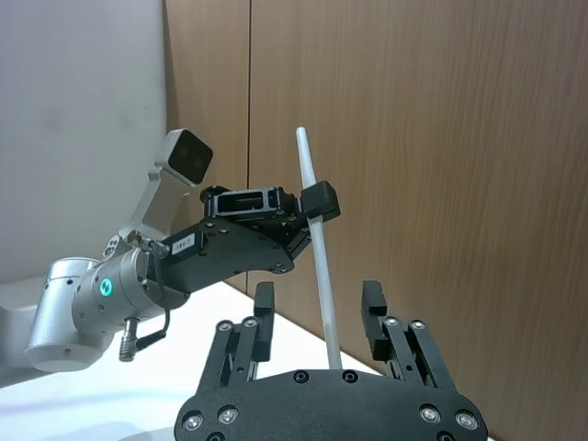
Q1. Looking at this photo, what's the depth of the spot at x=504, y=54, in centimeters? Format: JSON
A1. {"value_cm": 35.9}

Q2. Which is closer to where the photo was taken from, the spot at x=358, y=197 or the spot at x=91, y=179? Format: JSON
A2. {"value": "spot at x=358, y=197"}

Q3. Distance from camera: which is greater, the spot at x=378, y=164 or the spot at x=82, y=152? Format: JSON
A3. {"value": "spot at x=82, y=152"}

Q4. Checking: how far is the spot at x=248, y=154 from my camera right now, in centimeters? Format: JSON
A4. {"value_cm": 69.6}

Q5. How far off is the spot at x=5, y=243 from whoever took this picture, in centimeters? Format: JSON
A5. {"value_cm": 76.9}

